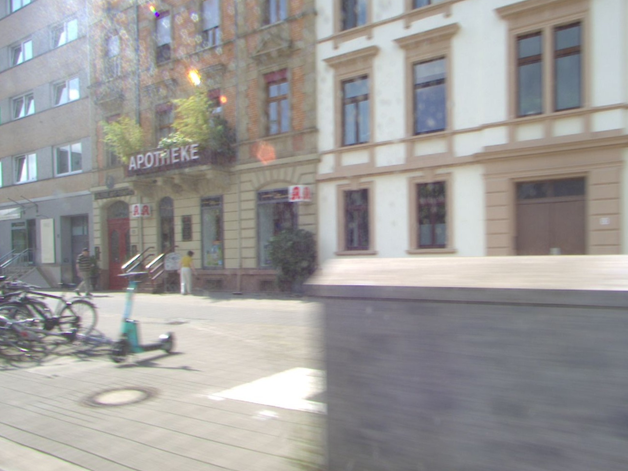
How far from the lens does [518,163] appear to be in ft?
40.5

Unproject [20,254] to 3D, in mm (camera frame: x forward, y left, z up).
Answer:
(26083, 15089, -982)

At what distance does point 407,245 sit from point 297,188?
4.07 meters

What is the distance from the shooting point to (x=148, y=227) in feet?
70.4

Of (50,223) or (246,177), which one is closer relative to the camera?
(246,177)

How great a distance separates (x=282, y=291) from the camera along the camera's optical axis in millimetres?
16996

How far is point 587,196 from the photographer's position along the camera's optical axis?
38.2 feet

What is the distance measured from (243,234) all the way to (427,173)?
7408 mm

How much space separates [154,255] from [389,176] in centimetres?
1145

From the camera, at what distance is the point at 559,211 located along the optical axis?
39.5ft

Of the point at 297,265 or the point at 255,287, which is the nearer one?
the point at 297,265

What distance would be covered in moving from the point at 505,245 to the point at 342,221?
5.38 meters

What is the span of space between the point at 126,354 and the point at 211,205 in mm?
12894

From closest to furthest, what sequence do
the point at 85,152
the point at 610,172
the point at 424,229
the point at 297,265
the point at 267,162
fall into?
the point at 610,172 → the point at 424,229 → the point at 297,265 → the point at 267,162 → the point at 85,152

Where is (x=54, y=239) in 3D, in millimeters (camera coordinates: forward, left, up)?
(25974, 13335, -268)

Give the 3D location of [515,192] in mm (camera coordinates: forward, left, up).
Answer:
(12645, -5464, 1135)

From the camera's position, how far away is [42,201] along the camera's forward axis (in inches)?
1057

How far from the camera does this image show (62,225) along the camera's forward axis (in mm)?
25761

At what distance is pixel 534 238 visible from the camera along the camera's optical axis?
12371mm

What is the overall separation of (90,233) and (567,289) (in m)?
25.2

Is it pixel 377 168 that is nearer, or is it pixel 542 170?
pixel 542 170

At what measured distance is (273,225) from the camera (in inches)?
719

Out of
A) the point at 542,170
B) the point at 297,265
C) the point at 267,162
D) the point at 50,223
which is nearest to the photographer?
the point at 542,170
